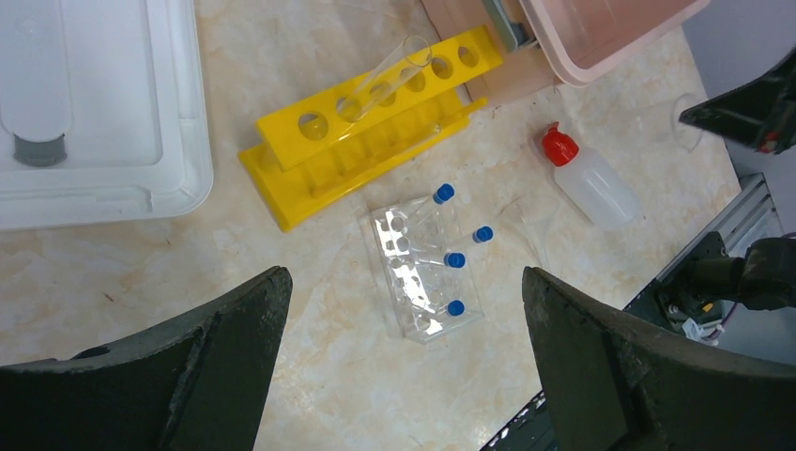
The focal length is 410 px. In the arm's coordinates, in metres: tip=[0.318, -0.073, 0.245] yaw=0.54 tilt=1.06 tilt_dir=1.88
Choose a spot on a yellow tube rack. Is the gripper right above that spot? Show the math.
Yellow tube rack: pixel (291, 159)
Spot straight below the gripper: (301, 282)
Offset right in the picture ≈ -0.026 m
Offset up in the picture ≈ 0.083 m
Picture right, in the arm's axes = (cos(yaw), sin(yaw)) = (cos(0.54), sin(0.54)) = (0.858, 0.514)
Picture up, in the arm's axes = (-sin(yaw), cos(yaw)) = (-0.514, 0.858)
Move = offset right · picture right + offset up · picture up = -0.026 · (0.858, 0.514) + 0.083 · (-0.514, 0.858) = (-0.065, 0.058) m
Target = tip + move = (0.318, -0.073) + (-0.065, 0.058) = (0.253, -0.015) m
Length of the move = √((-0.065)² + 0.058²) = 0.087 m
Lined up (within 0.02 m)? 0.087 ≥ 0.02, so no
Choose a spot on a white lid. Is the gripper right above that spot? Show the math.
White lid: pixel (100, 72)
Spot straight below the gripper: (301, 282)
Offset right in the picture ≈ -0.162 m
Offset up in the picture ≈ 0.156 m
Picture right, in the arm's axes = (cos(yaw), sin(yaw)) = (cos(0.54), sin(0.54)) = (0.858, 0.514)
Picture up, in the arm's axes = (-sin(yaw), cos(yaw)) = (-0.514, 0.858)
Move = offset right · picture right + offset up · picture up = -0.162 · (0.858, 0.514) + 0.156 · (-0.514, 0.858) = (-0.219, 0.051) m
Target = tip + move = (0.318, -0.073) + (-0.219, 0.051) = (0.099, -0.022) m
Length of the move = √((-0.219)² + 0.051²) = 0.225 m
Lined up (within 0.02 m)? 0.225 ≥ 0.02, so no
